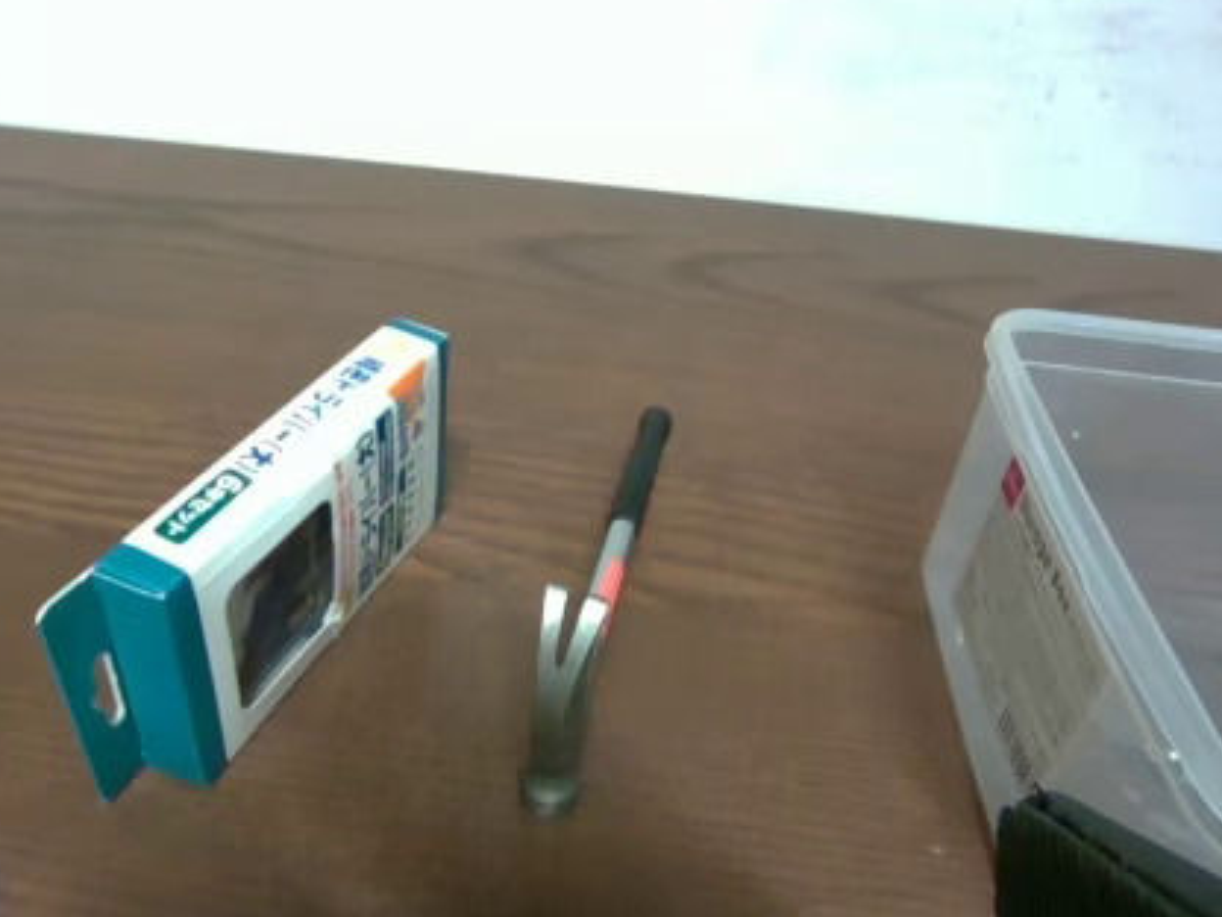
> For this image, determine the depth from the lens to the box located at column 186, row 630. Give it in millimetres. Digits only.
224
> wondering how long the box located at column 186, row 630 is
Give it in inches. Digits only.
5.6
